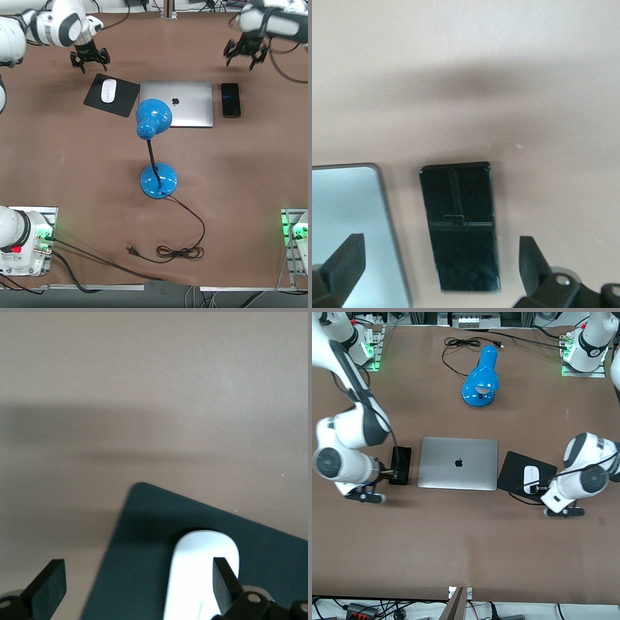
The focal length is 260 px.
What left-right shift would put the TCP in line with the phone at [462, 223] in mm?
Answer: right: 12 mm
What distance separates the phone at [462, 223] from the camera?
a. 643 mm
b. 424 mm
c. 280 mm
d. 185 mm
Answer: c. 280 mm
